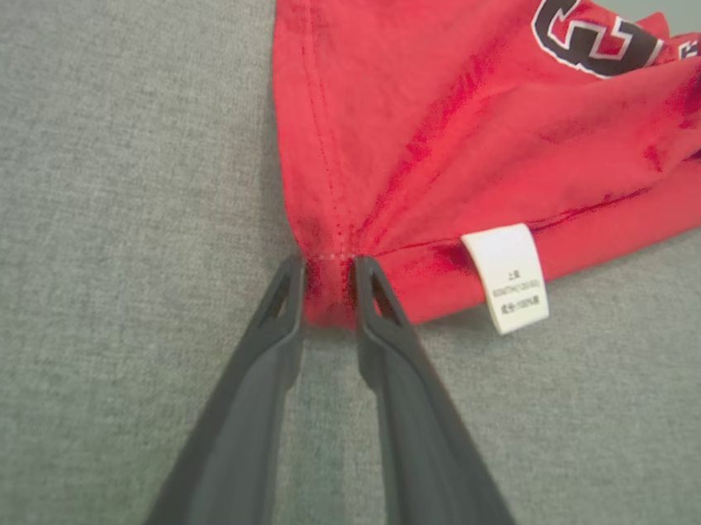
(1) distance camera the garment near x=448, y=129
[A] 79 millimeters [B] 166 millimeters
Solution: B
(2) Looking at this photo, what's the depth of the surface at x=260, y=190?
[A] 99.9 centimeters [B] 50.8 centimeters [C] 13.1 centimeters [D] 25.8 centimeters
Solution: C
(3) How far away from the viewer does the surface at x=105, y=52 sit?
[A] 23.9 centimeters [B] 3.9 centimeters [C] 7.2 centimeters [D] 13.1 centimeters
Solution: D
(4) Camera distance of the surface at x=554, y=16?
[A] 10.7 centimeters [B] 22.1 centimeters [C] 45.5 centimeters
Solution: B
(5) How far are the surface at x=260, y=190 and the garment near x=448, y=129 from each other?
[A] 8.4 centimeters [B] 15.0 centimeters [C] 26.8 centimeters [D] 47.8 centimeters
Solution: A
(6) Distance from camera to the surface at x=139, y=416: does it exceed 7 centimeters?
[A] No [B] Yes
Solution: B
